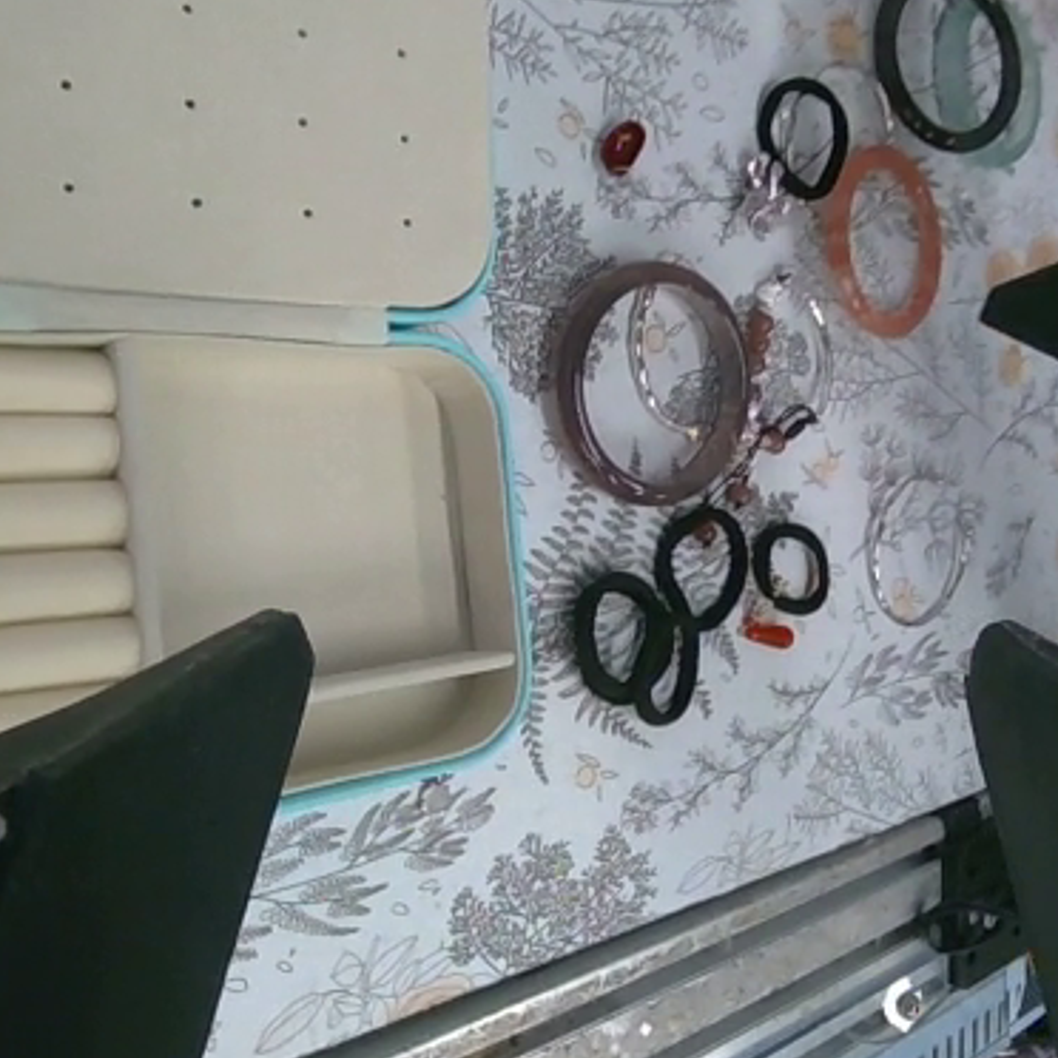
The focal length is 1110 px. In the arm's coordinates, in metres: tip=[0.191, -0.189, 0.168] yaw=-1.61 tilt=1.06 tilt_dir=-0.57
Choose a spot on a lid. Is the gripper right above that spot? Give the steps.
Lid: at (66, 49)
Where the gripper would land: (206, 575)
Error right in the image ≈ -0.034 m
Error up in the image ≈ 0.109 m
Image right, in the arm's axes = (cos(yaw), sin(yaw)) = (cos(-1.61), sin(-1.61)) = (-0.039, -0.999)
Image up, in the arm's axes = (-sin(yaw), cos(yaw)) = (0.999, -0.039)
Move = error right × image right + error up × image up = -0.034 × (-0.039, -0.999) + 0.109 × (0.999, -0.039) = (0.110, 0.030) m
New position = tip + move = (0.191, -0.189) + (0.110, 0.030) = (0.301, -0.159) m
Length of the move = √(0.110² + 0.030²) = 0.114 m
Lined up (within 0.02 m)? 0.114 ≥ 0.02, so no
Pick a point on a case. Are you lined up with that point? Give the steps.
Case: at (112, 95)
Where the gripper would land: (206, 575)
Error right in the image ≈ -0.025 m
Error up in the image ≈ 0.102 m
Image right, in the arm's axes = (cos(yaw), sin(yaw)) = (cos(-1.61), sin(-1.61)) = (-0.039, -0.999)
Image up, in the arm's axes = (-sin(yaw), cos(yaw)) = (0.999, -0.039)
Move = error right × image right + error up × image up = -0.025 × (-0.039, -0.999) + 0.102 × (0.999, -0.039) = (0.103, 0.021) m
New position = tip + move = (0.191, -0.189) + (0.103, 0.021) = (0.294, -0.168) m
Length of the move = √(0.103² + 0.021²) = 0.105 m
Lined up (within 0.02 m)? 0.105 ≥ 0.02, so no
